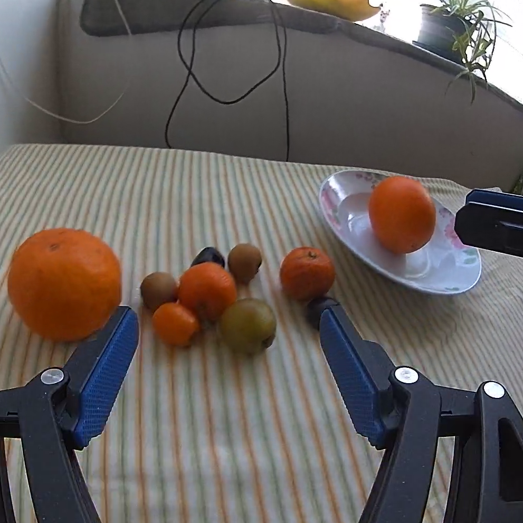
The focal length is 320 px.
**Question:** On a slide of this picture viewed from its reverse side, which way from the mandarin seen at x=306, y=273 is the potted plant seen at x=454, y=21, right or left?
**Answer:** Left

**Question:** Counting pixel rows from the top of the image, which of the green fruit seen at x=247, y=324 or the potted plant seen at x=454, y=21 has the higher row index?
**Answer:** The green fruit

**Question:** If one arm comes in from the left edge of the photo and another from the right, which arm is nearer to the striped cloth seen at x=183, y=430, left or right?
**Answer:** Left

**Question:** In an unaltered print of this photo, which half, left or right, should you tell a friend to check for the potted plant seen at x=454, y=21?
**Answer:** Right

